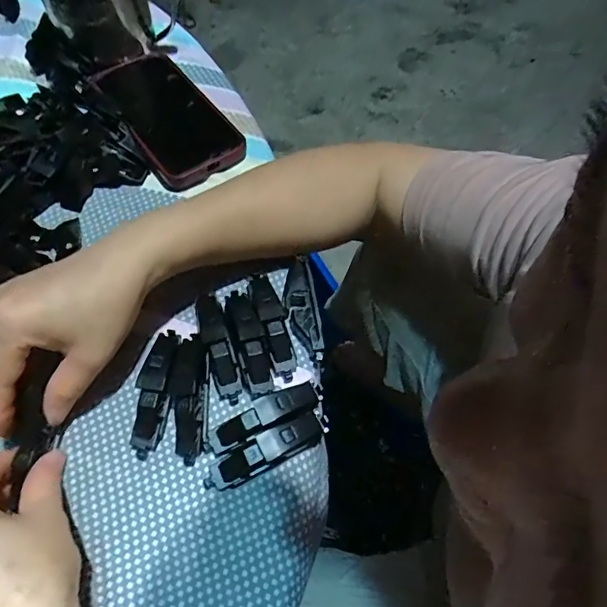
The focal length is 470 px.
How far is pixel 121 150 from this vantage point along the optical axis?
1.278ft

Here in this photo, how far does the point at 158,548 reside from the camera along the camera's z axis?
0.885 ft

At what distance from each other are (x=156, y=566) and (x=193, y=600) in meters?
0.029

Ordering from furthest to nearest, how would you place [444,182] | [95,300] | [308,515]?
1. [444,182]
2. [308,515]
3. [95,300]

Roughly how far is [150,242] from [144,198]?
0.390 feet

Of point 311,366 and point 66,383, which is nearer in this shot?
point 66,383

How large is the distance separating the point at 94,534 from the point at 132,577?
0.033 metres

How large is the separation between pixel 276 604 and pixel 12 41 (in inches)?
21.69

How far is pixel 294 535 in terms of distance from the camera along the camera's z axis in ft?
0.900

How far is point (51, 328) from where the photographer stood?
0.249 metres

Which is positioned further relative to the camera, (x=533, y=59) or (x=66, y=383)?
(x=533, y=59)

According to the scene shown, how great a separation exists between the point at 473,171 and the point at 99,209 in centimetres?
28.7

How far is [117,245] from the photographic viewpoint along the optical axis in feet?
0.917

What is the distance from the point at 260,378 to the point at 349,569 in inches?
7.45

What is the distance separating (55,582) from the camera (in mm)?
213

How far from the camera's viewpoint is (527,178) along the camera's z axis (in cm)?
27.7

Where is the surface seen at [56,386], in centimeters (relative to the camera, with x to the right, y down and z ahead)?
(-14.3, 4.8, 27.1)

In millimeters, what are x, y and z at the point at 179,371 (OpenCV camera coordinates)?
(-81, 45, 306)

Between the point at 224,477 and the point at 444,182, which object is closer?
the point at 224,477

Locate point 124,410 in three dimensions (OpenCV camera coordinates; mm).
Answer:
(-117, 70, 305)

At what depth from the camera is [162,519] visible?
0.277 metres

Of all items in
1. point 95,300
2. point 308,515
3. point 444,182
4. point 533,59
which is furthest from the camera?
point 533,59

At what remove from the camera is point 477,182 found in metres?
0.302
